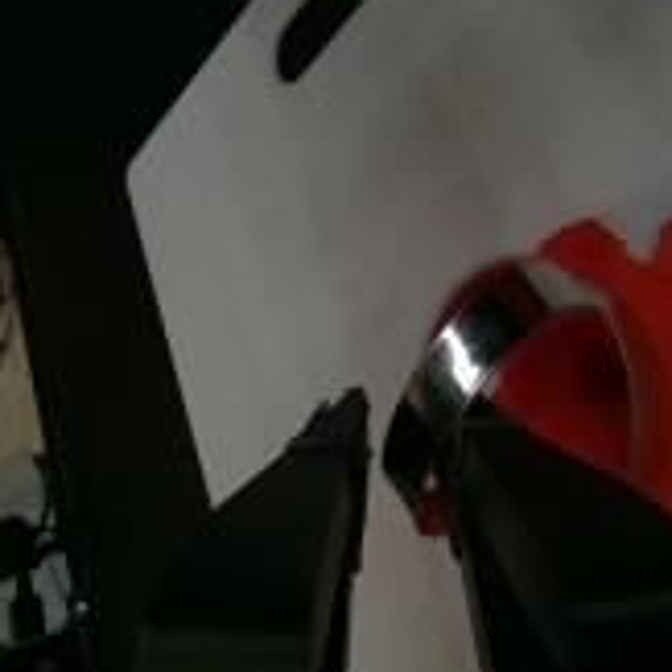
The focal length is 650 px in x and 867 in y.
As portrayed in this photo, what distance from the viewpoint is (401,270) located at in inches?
9.53

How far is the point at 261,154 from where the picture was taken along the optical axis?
290mm

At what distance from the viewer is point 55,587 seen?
13.67 inches

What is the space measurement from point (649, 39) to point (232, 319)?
0.18 meters

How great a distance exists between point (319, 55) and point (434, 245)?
88 millimetres

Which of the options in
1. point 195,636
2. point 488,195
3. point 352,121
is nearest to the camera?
point 195,636

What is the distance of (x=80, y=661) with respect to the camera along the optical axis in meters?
0.32

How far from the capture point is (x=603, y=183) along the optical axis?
0.664 feet

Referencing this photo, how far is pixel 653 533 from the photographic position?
79 millimetres

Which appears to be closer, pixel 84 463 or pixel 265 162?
pixel 265 162

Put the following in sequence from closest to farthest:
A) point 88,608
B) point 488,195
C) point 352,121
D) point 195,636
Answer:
1. point 195,636
2. point 488,195
3. point 352,121
4. point 88,608

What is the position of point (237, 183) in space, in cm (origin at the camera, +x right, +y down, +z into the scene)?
(-4.5, -5.2, 29.7)

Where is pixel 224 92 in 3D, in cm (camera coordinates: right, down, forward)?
(-5.2, -8.6, 30.8)

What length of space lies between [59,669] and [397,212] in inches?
9.07

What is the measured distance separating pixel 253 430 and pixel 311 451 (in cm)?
16.8

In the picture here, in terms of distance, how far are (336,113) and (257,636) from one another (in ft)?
0.71

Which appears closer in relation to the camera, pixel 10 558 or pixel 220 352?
pixel 220 352

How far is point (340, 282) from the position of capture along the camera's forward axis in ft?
0.85

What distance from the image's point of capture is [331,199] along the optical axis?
0.867ft

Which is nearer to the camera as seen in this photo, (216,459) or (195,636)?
(195,636)

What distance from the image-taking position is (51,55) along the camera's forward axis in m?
0.40

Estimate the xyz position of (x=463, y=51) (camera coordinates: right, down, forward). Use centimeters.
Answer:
(4.7, -7.9, 23.6)

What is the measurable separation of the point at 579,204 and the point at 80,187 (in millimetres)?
276
